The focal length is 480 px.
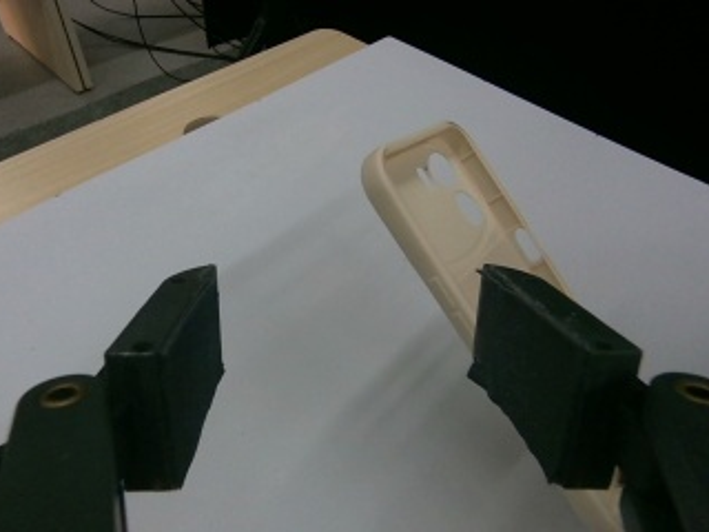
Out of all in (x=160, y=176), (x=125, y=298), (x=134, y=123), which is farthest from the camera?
(x=134, y=123)

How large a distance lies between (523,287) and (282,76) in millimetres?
480

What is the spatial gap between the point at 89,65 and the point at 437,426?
6.123 feet

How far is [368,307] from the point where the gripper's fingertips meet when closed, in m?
0.199

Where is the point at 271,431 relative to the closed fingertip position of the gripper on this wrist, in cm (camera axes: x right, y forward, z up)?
(-4.4, 14.0, -8.1)

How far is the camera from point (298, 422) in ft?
0.848

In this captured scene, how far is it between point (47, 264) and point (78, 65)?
1490 mm

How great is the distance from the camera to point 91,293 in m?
0.291

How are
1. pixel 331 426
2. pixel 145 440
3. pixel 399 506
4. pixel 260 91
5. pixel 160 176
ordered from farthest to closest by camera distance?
pixel 260 91 > pixel 160 176 > pixel 331 426 > pixel 399 506 > pixel 145 440

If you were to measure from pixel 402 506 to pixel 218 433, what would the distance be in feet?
0.329

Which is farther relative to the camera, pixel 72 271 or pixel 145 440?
pixel 72 271

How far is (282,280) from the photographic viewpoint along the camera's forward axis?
317 millimetres

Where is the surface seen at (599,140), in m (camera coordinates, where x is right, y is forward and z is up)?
(0.220, 0.453, 0.113)

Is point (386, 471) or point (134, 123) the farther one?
point (134, 123)

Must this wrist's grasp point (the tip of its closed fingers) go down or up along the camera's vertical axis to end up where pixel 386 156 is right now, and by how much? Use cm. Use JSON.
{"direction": "up", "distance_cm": 5.1}

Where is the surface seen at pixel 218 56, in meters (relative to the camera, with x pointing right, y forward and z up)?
(-0.495, 1.702, 0.761)

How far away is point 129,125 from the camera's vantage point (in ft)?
1.431

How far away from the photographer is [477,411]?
0.276 meters

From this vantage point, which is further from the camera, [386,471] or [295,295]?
[295,295]

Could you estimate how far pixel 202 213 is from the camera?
34.6 centimetres

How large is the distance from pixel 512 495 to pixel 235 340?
171 millimetres

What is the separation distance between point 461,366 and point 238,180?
21.6cm

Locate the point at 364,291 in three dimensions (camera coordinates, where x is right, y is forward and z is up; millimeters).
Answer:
(6, 320, -17)

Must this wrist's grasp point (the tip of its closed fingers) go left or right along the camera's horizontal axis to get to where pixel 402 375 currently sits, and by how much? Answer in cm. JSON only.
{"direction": "right", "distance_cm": 2.8}

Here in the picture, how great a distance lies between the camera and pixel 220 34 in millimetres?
1436

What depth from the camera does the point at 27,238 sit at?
12.30 inches

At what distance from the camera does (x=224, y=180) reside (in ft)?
1.216
